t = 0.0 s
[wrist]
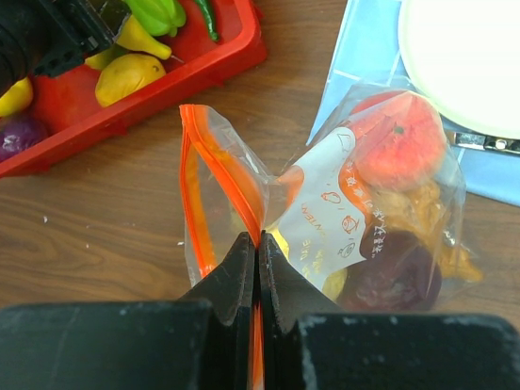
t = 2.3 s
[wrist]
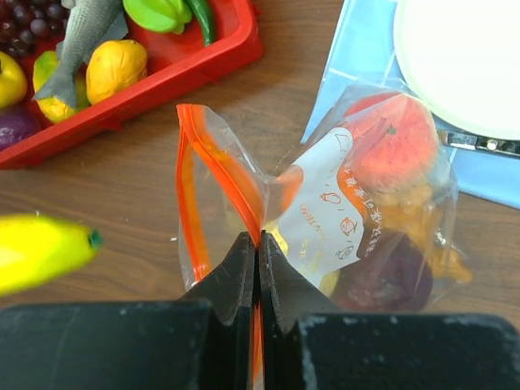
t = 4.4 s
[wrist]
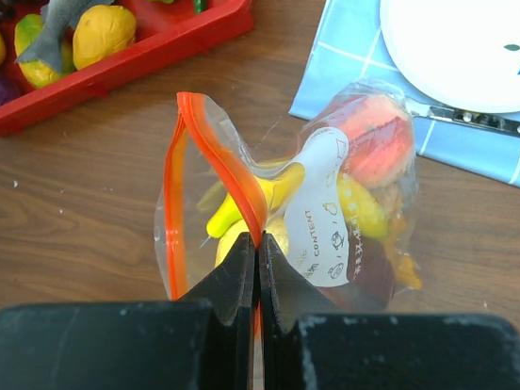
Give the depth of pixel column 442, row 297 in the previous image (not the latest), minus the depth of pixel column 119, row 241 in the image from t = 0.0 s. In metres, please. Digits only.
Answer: -0.143
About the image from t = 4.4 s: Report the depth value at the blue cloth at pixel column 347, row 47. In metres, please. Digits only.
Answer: 0.382
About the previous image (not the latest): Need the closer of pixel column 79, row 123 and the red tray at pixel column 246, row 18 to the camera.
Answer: red tray at pixel column 246, row 18
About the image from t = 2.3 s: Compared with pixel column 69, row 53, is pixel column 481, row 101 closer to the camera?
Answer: Yep.
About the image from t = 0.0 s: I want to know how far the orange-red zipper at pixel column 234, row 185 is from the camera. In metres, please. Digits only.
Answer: 0.138
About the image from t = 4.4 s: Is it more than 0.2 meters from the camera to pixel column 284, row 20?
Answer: Yep.
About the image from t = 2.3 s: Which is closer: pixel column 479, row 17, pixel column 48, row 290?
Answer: pixel column 479, row 17
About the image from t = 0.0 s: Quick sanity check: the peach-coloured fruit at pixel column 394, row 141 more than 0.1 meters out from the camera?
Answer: Yep.
